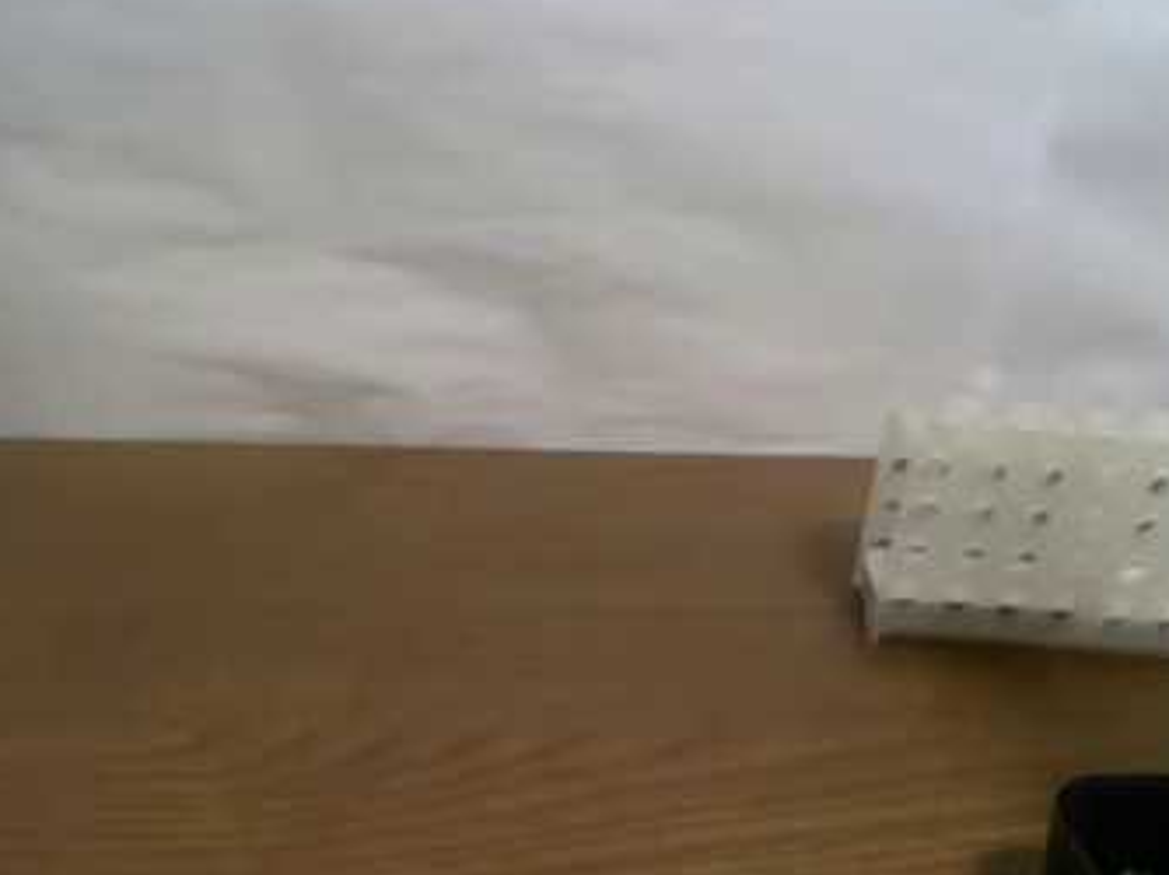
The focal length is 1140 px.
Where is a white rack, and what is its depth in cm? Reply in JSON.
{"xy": [1069, 530], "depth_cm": 46.1}
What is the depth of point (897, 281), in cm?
60.2
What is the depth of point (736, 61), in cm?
54.4
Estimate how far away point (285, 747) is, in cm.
40.4
